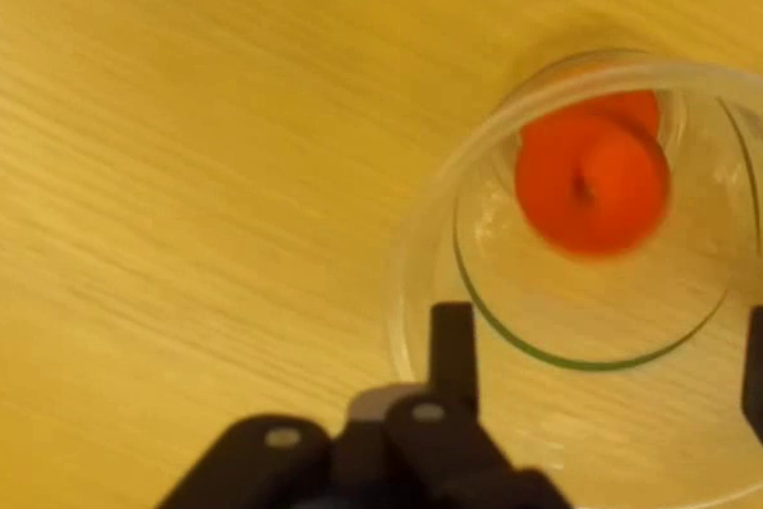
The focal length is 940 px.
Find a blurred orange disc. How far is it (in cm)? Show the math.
Location: (591, 197)
Edges: (514, 194), (667, 165)
Size in pixels = sqrt((667 - 514)^2 + (194 - 165)^2) = 156 px
Physical size ≈ 4.0 cm
Distance = focal length * physical size / size in pixels = 940 * 4.0 / 156 = 24.1 cm
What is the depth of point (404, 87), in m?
0.27
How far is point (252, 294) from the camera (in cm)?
29.7
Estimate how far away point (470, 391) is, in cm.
13.2
